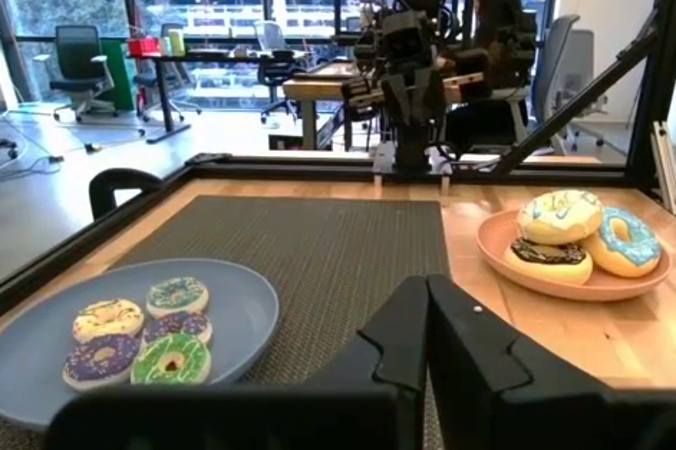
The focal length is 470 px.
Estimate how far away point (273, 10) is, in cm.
380.7
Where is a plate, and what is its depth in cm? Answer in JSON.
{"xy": [25, 391], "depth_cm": 29.3}
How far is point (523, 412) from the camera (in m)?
0.05
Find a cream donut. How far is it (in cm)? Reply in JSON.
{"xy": [560, 218], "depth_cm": 44.5}
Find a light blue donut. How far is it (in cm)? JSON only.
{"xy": [639, 248], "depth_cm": 44.3}
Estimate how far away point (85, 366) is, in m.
0.31
